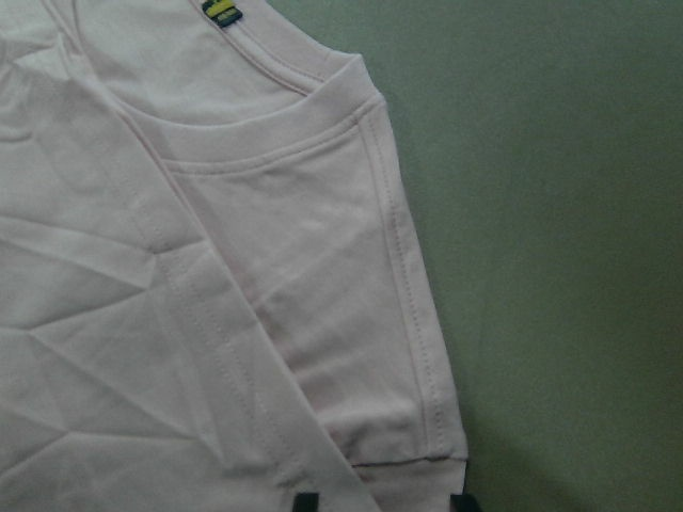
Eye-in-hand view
Given 0.3 m, is the surface at (412,153) nearer the camera than that?
=> Yep
Tell me whether the surface at (523,443) is closer to the camera than the surface at (3,54).
=> Yep
So how far is the surface at (274,340) from the surface at (523,443)? Give it in m.
=> 0.091 m or so.
At what distance from the camera does the surface at (78,127) appear? Give it in m.
=> Roughly 0.200 m.
Judge whether the surface at (12,381) lies more than 0.3 m away from the camera.
=> Nope
For this image, is the surface at (274,340) less than 0.35 m away from the camera?
=> Yep
what is distance of the surface at (186,264) to the camera
Give it in m.
=> Maybe 0.183 m.
